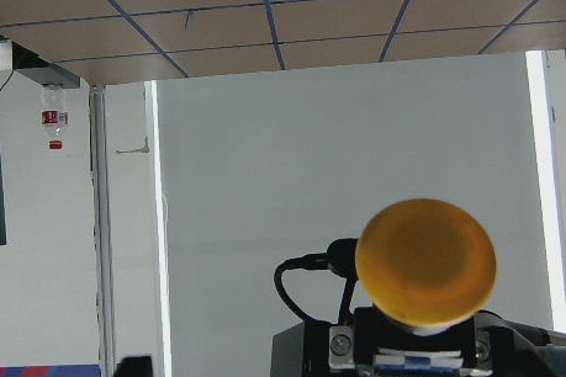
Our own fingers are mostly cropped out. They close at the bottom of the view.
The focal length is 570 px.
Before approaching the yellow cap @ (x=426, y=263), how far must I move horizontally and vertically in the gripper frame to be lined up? Right: 3.0 cm, up: 2.8 cm.
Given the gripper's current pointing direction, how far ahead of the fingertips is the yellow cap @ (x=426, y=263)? 1.0 cm.
